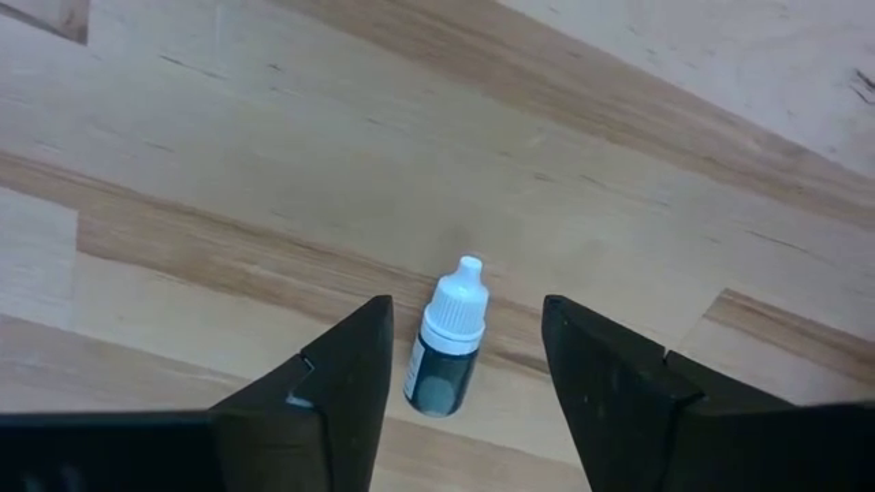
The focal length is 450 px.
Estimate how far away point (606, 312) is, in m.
0.141
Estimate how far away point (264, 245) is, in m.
0.127
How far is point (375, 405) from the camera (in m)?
0.084
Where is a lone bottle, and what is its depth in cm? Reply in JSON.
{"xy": [447, 357], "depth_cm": 12.4}
